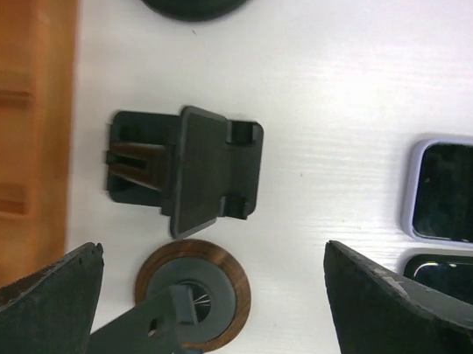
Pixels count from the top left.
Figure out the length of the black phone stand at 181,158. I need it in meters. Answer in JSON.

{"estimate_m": 0.108}

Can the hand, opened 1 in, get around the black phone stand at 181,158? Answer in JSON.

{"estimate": false}

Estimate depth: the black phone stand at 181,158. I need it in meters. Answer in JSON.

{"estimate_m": 0.184}

